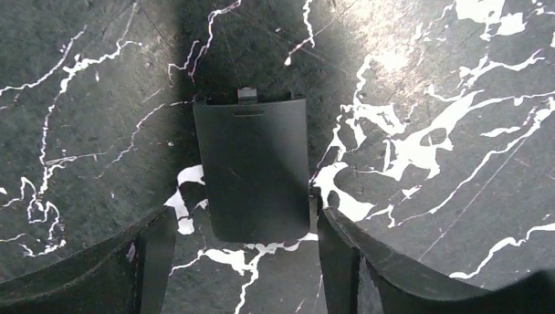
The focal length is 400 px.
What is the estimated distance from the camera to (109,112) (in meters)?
0.138

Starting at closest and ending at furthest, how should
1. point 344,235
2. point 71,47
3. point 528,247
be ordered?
point 344,235, point 71,47, point 528,247

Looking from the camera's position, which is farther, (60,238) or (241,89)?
(60,238)

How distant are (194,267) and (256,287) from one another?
28mm

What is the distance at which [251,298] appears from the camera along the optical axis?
17.4 centimetres

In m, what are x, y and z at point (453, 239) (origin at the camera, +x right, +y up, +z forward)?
(0.070, -0.033, 0.160)

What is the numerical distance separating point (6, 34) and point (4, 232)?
8.3 centimetres

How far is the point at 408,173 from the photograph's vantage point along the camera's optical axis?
0.147 meters

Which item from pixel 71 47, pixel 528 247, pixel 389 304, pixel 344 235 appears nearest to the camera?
pixel 389 304

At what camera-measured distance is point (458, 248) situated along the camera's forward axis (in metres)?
0.162

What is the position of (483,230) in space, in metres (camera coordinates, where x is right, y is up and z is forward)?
(0.081, -0.029, 0.158)

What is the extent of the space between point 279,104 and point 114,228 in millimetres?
87

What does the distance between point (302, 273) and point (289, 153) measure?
0.197ft

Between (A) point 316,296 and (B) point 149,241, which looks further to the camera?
(A) point 316,296

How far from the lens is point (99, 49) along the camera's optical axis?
0.422 feet

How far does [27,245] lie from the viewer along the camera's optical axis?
0.534ft

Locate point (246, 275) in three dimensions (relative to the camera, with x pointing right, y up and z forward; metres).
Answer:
(-0.013, -0.051, 0.169)

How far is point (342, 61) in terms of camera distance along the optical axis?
13.0cm

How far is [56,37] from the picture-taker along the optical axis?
127 mm

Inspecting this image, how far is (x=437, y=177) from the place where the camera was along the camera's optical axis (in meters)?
0.148

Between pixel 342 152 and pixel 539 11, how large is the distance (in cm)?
7.4

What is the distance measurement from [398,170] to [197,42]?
8.4 centimetres

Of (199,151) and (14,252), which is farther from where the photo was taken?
(14,252)
